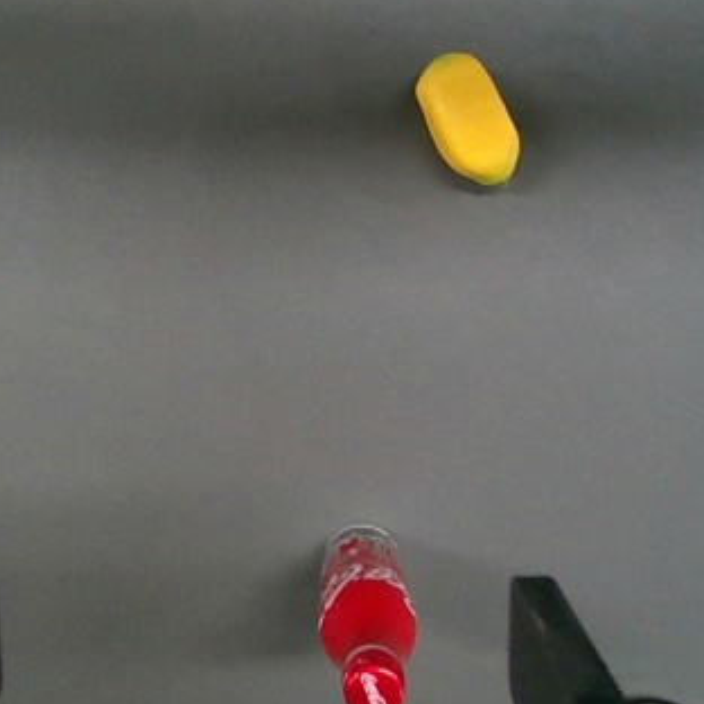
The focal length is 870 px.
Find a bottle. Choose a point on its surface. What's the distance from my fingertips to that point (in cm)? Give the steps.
Where the fingertips would meet: at (244, 593), depth ≈ 15.5 cm
Bottle: at (366, 610), depth ≈ 42.6 cm
Ahead = object depth - fingertip depth = 42.6 - 15.5 = 27.1 cm
Right of the fingertips ≈ 4.3 cm
Down from the fingertips ≈ 10.2 cm
Distance = sqrt(ahead^2 + right^2 + down^2) = sqrt(27.1^2 + 4.3^2 + 10.2^2) = 29.3 cm
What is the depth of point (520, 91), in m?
0.561
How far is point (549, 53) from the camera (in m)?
0.560
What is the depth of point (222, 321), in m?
0.566
